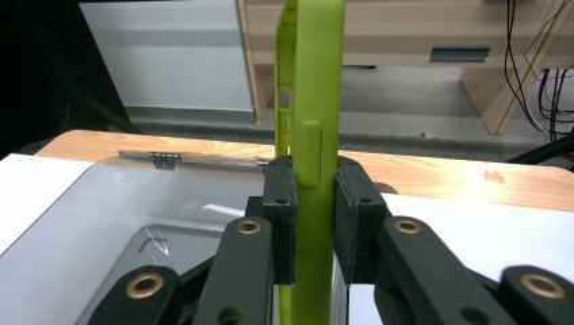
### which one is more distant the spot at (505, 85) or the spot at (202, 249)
spot at (505, 85)

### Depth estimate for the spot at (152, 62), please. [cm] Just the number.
142.4

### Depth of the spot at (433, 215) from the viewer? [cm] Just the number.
31.5

